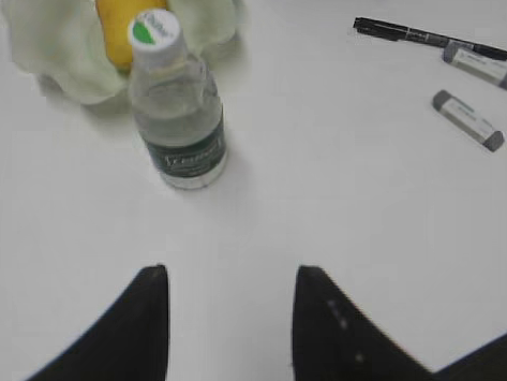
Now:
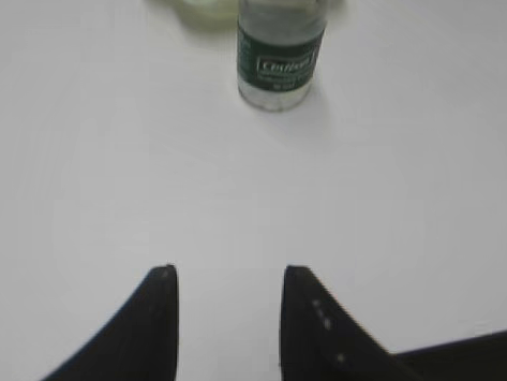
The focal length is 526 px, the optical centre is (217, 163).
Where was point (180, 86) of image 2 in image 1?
[101, 183]
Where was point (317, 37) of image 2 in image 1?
[217, 126]
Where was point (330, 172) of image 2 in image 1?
[264, 241]
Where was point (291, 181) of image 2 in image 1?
[229, 261]
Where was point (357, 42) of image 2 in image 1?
[263, 89]
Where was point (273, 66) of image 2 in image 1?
[183, 160]
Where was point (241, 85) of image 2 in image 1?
[161, 173]
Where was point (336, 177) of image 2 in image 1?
[270, 245]
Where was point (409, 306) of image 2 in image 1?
hidden
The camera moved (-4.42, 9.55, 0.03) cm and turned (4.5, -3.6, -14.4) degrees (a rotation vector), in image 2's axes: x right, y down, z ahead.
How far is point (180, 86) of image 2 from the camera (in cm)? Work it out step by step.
Match in image 1: (101, 183)
Lens distortion: small
With the camera's turn undone = (101, 183) rotated by (-4.5, 3.6, 14.4) degrees = (128, 198)
Disparity in y = 198 - 86 = 112 px
Pixels from centre = 198 - 163 = 35 px
Depth = (focal length * move down - pixels from centre * move ahead) / disparity = (526 * 9.55 - 35 * 0.03) / 112 = (5023.3 - 1.05) / 112 = 5022.25 / 112 = 44.8 cm
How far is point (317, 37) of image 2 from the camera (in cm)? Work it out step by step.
Match in image 1: (217, 126)
Lens distortion: small
With the camera's turn undone = (217, 126) rotated by (-4.5, 3.6, 14.4) degrees = (254, 172)
Disparity in y = 172 - 37 = 135 px
Pixels from centre = 172 - 163 = 9 px
Depth = (focal length * move down - pixels from centre * move ahead) / disparity = (526 * 9.55 - 9 * 0.03) / 135 = (5023.3 - 0.27) / 135 = 5023.03 / 135 = 37.2 cm
